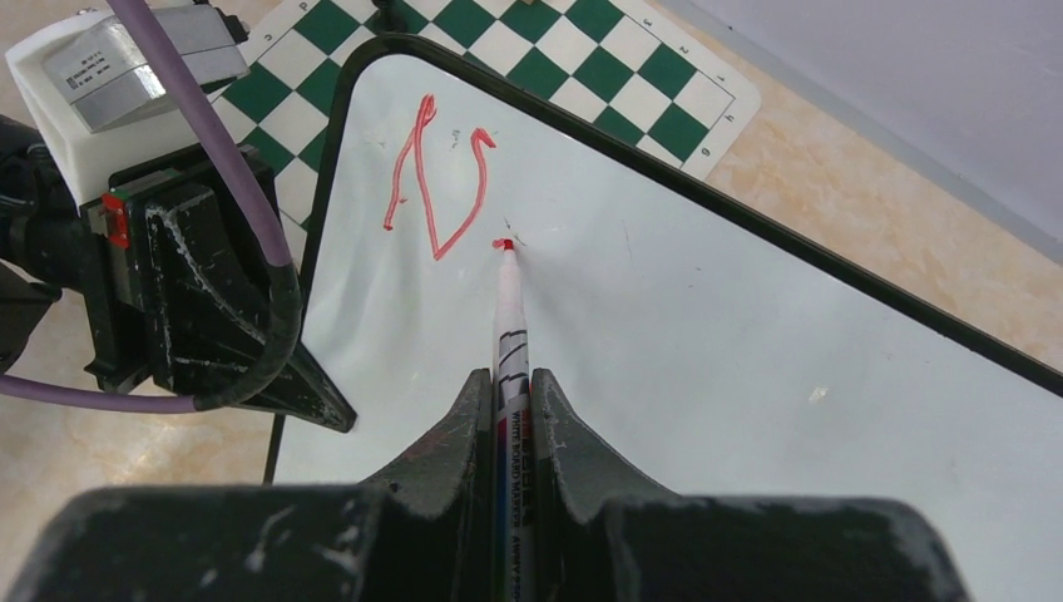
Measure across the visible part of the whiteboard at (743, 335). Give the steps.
Actual span ≈ 24.6 cm
Edges: (311, 263), (1052, 387)
Span in the image = √((1052 − 311)² + (387 − 263)²) = 751 px
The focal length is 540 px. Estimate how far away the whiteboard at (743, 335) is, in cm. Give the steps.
Depth = focal length × actual span ÷ span in the image = 540 × 24.6 ÷ 751 = 17.7 cm
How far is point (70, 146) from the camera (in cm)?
16.8
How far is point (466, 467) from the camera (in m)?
0.08
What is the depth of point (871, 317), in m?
0.16
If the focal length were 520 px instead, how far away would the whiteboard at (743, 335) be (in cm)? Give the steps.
Depth = focal length × actual span ÷ span in the image = 520 × 24.6 ÷ 751 = 17.0 cm
